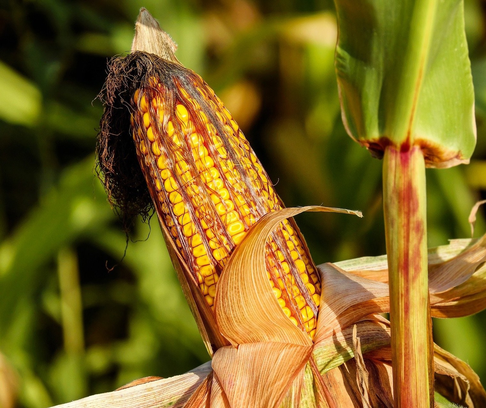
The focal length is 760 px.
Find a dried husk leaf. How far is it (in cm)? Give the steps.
Location: (256, 289)
Edge pixels: (243, 343), (274, 212)
Size in pixels = √((274 - 243)² + (343 - 212)²) = 135 px
Physical size ≈ 5.7 cm
Distance from the camera = focal length · physical size / size in pixels = 760 · 5.7 / 135 = 32.1 cm
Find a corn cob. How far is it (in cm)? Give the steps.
Location: (216, 190)
Edge pixels: (146, 81), (311, 337)
Size in pixels = √((311 - 146)² + (337 - 81)²) = 305 px
Physical size ≈ 13.4 cm
Distance from the camera = focal length · physical size / size in pixels = 760 · 13.4 / 305 = 33.4 cm
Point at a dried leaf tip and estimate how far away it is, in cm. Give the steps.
Location: (152, 38)
Edge pixels: (136, 19), (176, 63)
Size in pixels = √((176 - 136)² + (63 - 19)²) = 59 px
Physical size ≈ 2.7 cm
Distance from the camera = focal length · physical size / size in pixels = 760 · 2.7 / 59 = 34.8 cm
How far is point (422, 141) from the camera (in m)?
0.28
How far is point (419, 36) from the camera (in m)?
0.27
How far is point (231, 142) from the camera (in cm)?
34.0
